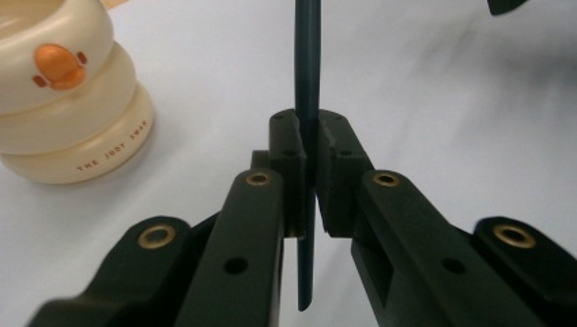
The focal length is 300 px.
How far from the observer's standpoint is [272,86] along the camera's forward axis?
266 millimetres

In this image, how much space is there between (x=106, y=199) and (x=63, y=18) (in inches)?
4.34

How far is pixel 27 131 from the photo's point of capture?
6.22 inches

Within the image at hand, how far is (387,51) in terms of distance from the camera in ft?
0.97

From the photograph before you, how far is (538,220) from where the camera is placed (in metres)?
0.19

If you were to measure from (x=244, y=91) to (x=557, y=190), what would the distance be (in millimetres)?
244

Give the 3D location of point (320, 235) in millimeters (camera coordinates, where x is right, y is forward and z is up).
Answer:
(20, 182, -44)

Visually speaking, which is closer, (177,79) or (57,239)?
(57,239)

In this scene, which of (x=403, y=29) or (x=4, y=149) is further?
(x=403, y=29)

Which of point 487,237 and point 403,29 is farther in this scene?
point 403,29

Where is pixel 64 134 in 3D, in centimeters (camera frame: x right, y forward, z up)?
(-13.0, 17.0, 1.7)

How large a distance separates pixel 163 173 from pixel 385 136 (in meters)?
0.17

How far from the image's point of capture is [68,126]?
168 millimetres

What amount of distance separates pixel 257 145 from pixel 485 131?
0.18 m

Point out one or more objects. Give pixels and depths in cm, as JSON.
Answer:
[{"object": "cream ribbed ceramic cup", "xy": [64, 96], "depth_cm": 15.8}, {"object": "thin dark pencil-like stick", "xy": [308, 61], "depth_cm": 9.7}]

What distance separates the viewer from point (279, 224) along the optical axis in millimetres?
66

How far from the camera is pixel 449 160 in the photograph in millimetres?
214

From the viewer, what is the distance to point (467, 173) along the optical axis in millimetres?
207
